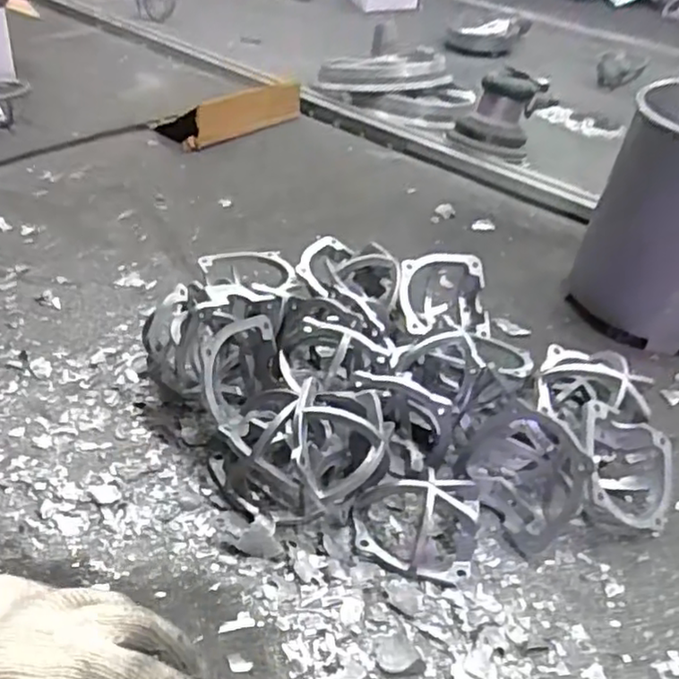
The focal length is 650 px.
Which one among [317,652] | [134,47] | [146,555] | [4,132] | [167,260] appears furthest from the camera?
[134,47]

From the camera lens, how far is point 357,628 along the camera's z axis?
0.372 metres

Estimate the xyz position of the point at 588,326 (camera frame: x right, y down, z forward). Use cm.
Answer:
(23.7, -0.2, 72.0)

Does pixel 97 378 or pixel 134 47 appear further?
pixel 134 47

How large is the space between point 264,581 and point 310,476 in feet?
0.240

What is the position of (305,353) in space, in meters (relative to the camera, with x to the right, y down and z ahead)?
(-0.033, 0.016, 0.600)

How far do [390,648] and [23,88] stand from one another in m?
0.913

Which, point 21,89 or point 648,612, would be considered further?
point 21,89

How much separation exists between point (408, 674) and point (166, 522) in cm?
18.0

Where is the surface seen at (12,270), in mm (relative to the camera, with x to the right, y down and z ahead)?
(-332, -69, 644)

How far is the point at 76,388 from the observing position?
1.679 feet

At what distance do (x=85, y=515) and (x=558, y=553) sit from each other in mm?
321

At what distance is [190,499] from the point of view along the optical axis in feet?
1.421

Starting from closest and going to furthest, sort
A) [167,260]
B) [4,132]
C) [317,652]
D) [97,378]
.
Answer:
1. [317,652]
2. [97,378]
3. [167,260]
4. [4,132]

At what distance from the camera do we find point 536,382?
21.90 inches

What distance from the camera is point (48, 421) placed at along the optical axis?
0.475m

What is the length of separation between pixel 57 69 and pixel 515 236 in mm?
821

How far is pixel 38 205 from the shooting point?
2.545 feet

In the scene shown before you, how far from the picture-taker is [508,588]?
42.1 cm

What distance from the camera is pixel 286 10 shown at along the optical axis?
1.899 m

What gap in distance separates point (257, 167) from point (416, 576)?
0.665m

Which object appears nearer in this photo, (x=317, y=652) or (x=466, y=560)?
(x=317, y=652)

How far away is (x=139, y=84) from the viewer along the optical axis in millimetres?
1185
